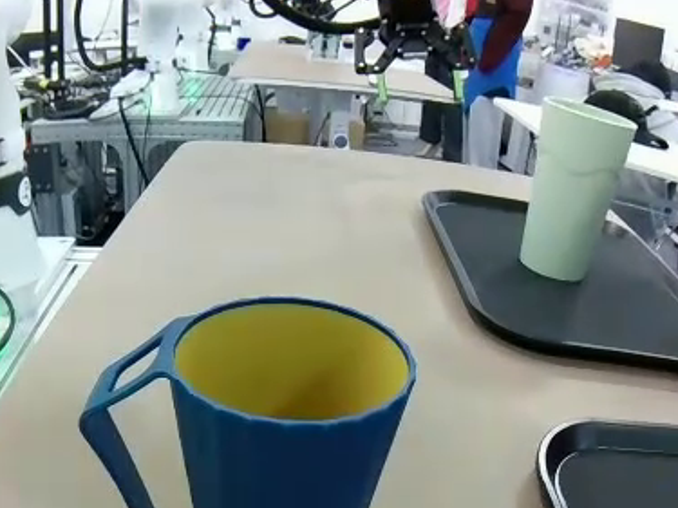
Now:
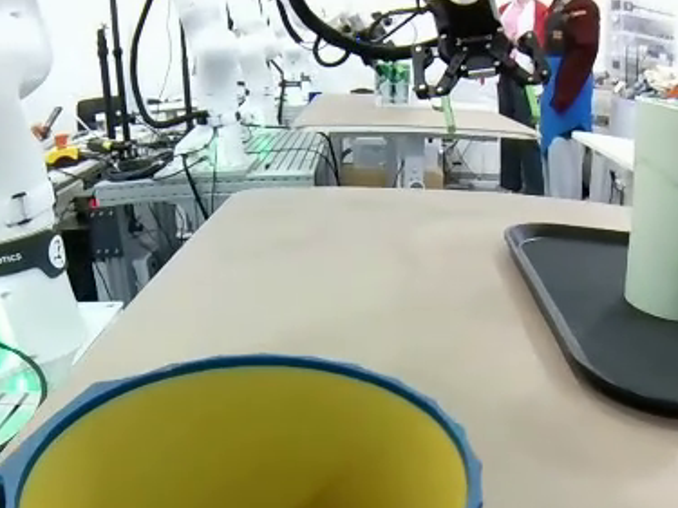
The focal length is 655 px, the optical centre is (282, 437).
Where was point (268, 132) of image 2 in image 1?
[198, 77]
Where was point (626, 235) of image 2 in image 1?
[526, 207]
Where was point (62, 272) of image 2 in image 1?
[27, 209]
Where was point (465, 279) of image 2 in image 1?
[387, 236]
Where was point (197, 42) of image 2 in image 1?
out of view
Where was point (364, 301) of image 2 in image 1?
[304, 250]
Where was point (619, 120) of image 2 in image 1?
[543, 83]
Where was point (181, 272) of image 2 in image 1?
[145, 218]
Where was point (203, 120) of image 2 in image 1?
[141, 65]
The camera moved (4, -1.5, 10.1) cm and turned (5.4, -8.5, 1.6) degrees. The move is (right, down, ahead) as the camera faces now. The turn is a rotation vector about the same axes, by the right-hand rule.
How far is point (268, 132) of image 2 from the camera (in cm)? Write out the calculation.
In image 1: (198, 77)
Lens distortion: too large to triangulate
Depth by eye ≈ 220.1 cm
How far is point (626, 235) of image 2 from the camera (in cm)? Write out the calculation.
In image 1: (526, 207)
Lens distortion: too large to triangulate
Depth by eye ≈ 57.6 cm
